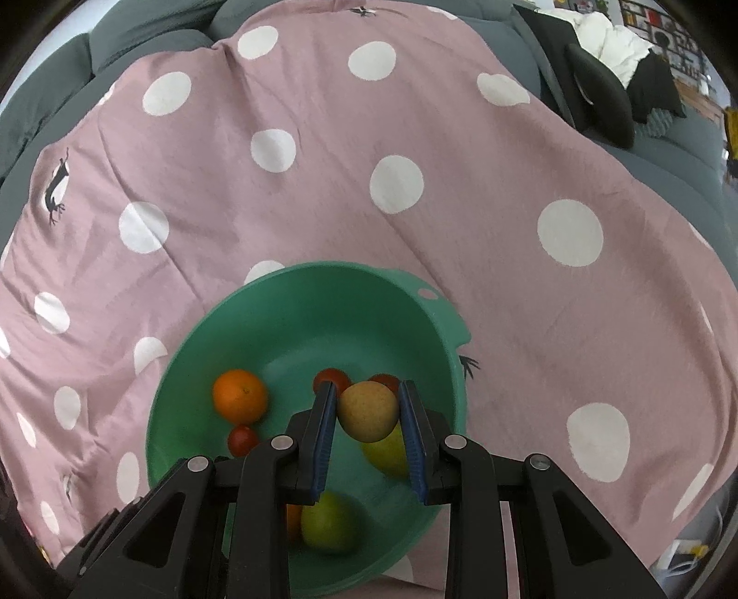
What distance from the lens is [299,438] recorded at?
0.086m

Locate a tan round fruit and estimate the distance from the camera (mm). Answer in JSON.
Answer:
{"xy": [368, 411], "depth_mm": 108}

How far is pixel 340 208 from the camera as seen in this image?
1.062 feet

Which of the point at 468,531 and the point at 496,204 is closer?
the point at 468,531

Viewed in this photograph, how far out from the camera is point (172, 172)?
248 millimetres

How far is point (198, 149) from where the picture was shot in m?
0.256

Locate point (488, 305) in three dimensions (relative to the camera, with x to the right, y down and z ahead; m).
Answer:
(0.109, -0.009, 0.244)

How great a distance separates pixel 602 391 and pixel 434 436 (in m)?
0.184

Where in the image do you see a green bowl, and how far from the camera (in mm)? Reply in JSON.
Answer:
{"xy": [300, 304], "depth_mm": 215}

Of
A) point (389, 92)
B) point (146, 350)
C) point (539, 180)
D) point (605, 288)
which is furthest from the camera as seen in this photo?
point (146, 350)

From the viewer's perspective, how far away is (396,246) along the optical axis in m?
0.298

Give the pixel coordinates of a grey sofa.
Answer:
[669,152]

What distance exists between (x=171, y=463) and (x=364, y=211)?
31.2cm

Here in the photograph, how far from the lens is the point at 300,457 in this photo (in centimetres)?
7.6

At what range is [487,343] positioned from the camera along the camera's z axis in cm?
22.6

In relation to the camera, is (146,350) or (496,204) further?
(146,350)

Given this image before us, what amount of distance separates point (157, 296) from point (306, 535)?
33.0cm

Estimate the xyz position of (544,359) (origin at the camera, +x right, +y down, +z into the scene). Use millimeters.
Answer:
(145, 37, 200)

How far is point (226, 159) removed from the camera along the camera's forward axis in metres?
0.285

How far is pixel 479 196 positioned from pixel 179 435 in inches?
13.49
